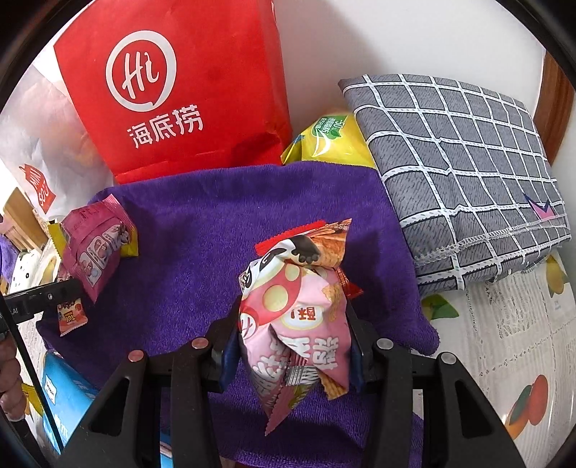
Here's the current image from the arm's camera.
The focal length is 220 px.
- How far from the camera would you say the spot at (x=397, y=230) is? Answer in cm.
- 13.6 centimeters
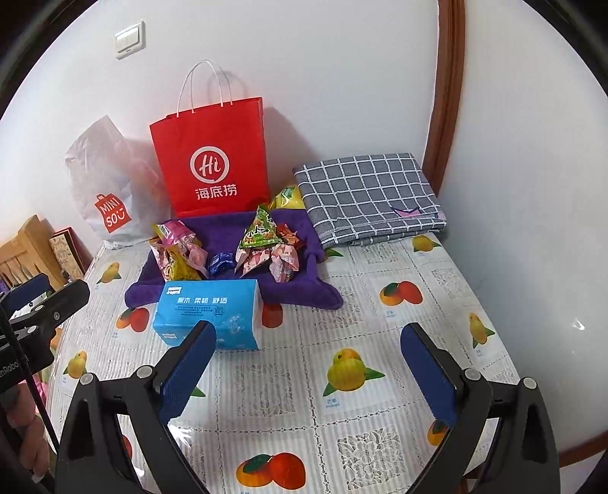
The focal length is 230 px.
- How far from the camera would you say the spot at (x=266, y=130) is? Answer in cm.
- 50.2 centimeters
